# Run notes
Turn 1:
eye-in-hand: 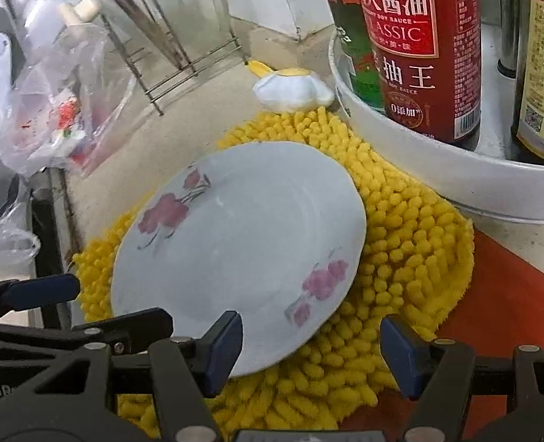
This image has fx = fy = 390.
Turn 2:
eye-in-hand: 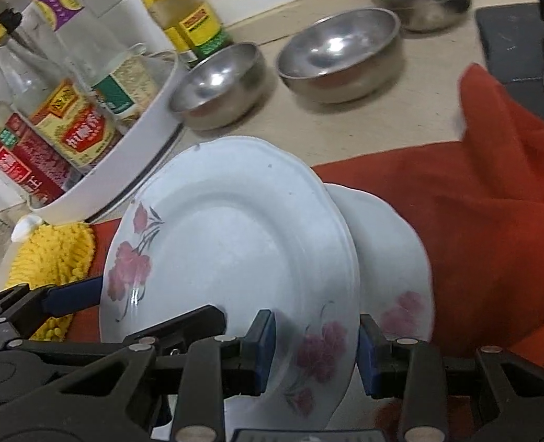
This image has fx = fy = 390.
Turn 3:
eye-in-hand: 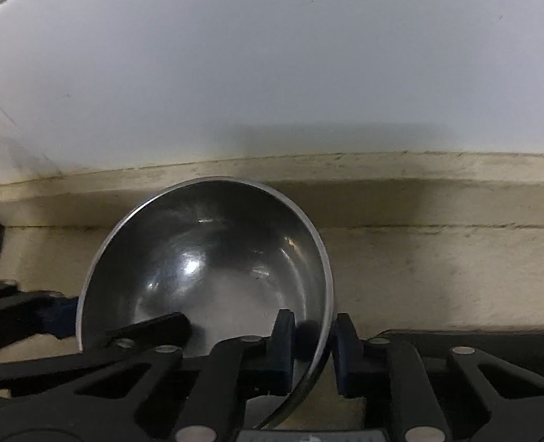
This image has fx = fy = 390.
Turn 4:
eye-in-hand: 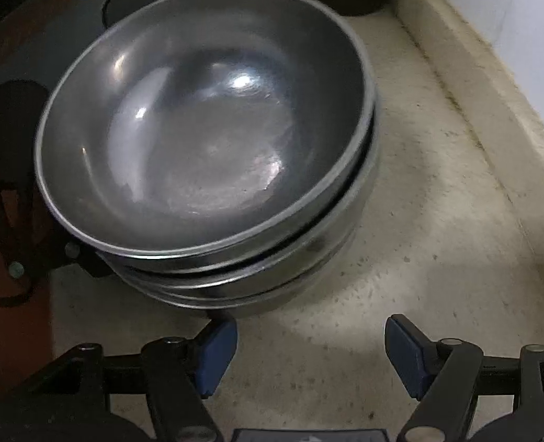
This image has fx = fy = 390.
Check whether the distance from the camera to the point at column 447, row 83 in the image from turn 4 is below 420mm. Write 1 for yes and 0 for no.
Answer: 1
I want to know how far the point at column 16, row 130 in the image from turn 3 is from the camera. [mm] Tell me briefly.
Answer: Its depth is about 205mm.
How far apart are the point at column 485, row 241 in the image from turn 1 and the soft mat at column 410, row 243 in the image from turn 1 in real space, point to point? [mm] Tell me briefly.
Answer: Estimated: 51mm.
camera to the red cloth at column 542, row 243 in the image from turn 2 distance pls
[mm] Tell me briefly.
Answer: The depth is 147mm.
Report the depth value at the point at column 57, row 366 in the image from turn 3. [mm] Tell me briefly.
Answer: Depth: 100mm.
